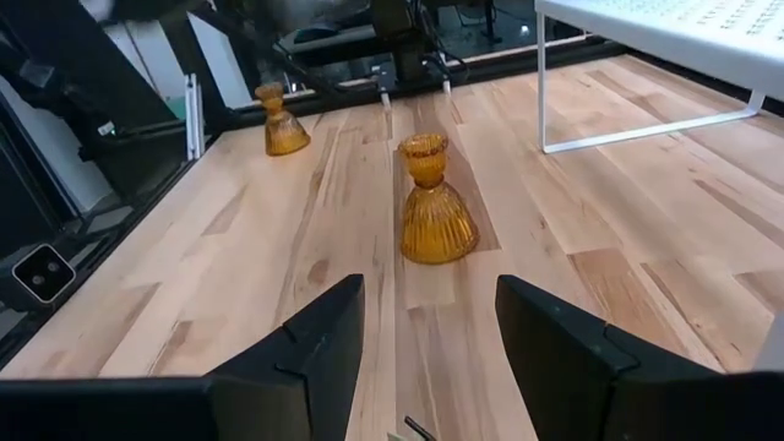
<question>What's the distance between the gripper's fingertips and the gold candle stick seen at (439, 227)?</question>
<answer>around 20.9 centimeters</answer>
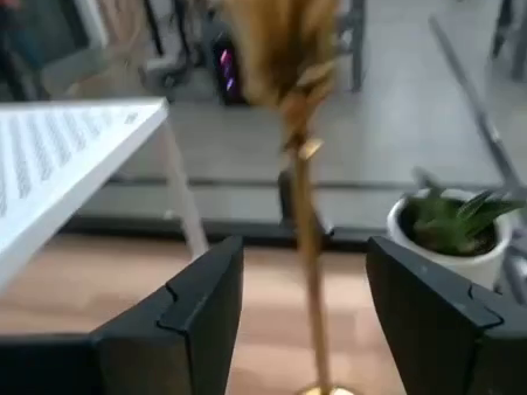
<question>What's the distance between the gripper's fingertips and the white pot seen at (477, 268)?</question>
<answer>around 16.9 centimeters</answer>
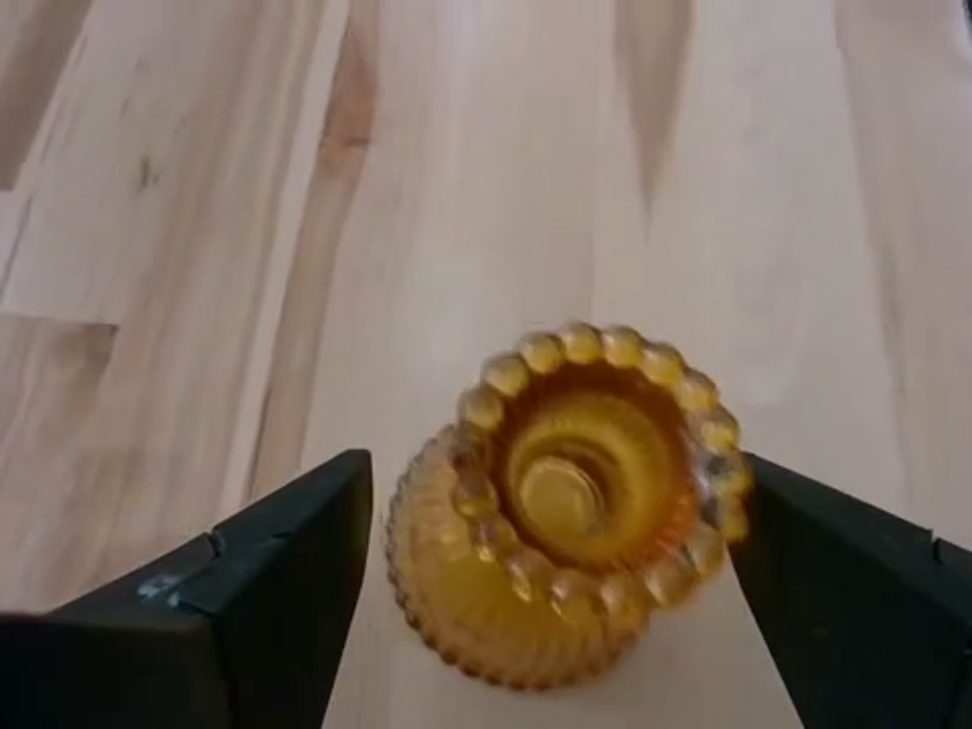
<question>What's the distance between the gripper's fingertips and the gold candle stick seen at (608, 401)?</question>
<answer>around 2.2 centimeters</answer>
